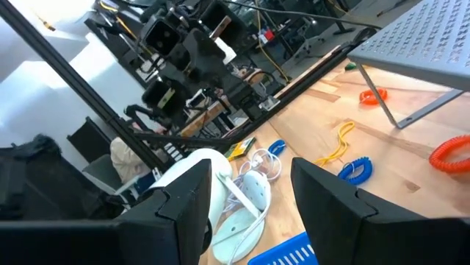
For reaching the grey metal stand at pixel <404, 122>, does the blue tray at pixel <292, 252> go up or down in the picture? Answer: up
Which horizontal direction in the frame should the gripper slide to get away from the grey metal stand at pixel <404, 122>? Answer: left
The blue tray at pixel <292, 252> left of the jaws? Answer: no
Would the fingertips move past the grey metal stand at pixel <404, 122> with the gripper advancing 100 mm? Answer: no
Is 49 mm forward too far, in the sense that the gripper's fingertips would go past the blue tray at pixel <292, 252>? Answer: no
